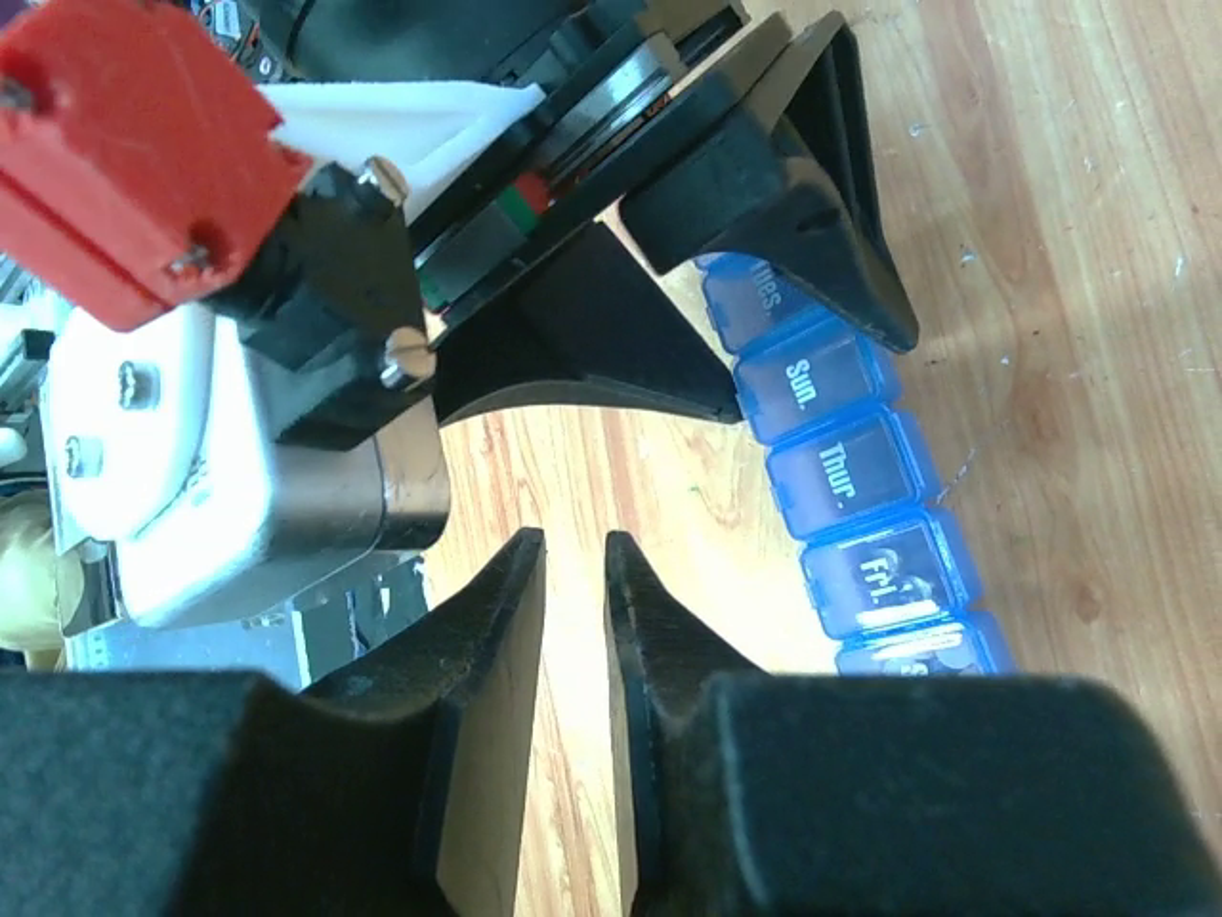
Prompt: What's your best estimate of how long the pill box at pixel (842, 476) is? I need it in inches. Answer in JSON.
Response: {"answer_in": 1.6}

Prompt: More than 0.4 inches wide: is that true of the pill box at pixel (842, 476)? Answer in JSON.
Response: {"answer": true}

